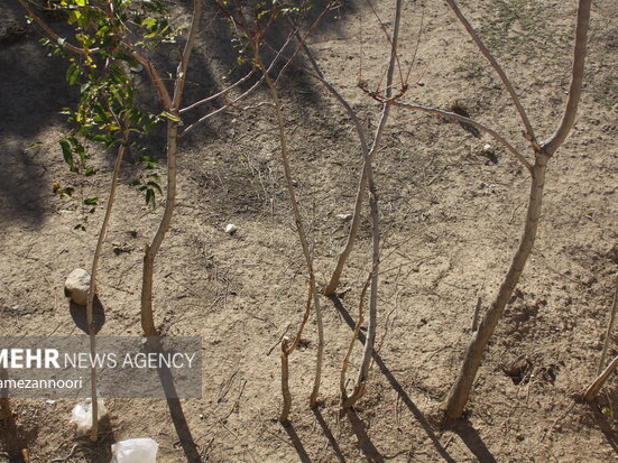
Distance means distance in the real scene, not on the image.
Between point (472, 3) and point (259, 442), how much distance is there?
4561 mm

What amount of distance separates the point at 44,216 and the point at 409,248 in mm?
2242

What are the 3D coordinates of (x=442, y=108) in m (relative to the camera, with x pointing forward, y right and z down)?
(4.76, 1.01, -0.93)

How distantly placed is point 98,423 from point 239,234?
143 cm

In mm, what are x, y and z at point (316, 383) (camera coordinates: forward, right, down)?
(2786, 35, 678)

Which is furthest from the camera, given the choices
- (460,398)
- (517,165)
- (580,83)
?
(517,165)

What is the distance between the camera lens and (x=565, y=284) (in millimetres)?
3620

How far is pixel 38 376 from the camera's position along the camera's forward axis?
3.03 m

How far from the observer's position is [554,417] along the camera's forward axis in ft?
9.94

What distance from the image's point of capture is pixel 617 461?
9.49 feet

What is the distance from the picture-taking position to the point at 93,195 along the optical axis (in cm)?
401

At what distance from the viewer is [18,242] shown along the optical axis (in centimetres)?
366

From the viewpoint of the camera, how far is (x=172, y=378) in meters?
3.05

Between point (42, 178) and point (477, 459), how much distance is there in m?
3.11

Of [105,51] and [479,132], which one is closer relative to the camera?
[105,51]

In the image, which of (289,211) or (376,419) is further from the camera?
(289,211)

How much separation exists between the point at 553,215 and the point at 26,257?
127 inches

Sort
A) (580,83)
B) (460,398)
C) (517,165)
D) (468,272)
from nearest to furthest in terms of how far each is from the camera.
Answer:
1. (580,83)
2. (460,398)
3. (468,272)
4. (517,165)

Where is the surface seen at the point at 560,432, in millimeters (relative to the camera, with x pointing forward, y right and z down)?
(2975, 1185, 947)

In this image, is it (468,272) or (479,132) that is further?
(479,132)

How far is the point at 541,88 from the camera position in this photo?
4974 millimetres

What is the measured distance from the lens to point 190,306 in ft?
11.1

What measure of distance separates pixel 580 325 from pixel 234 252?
77.7 inches
